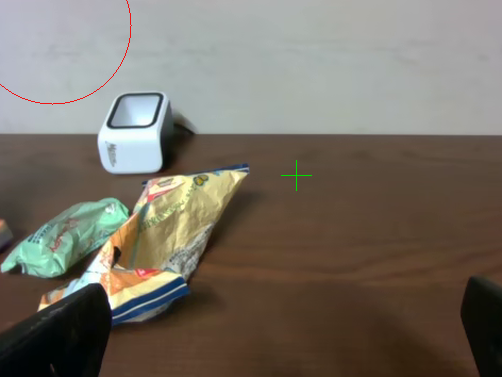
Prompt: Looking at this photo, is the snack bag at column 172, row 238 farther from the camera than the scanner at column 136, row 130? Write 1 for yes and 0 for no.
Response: 0

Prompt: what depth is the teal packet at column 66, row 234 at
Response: Approximately 34.6 centimeters.

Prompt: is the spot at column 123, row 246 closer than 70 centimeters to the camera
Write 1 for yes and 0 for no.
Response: 1

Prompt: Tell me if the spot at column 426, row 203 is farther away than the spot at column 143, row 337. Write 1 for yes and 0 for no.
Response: 1

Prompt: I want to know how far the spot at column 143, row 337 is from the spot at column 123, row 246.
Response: Approximately 7.5 centimeters.

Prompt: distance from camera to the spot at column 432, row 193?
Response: Approximately 41.5 centimeters.

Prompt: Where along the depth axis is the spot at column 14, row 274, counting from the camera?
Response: Approximately 35.7 centimeters.

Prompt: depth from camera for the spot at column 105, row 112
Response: Approximately 64.1 centimeters.

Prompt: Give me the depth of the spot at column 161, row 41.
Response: Approximately 56.2 centimeters.

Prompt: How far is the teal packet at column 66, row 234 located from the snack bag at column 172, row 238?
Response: Approximately 10.1 centimeters.

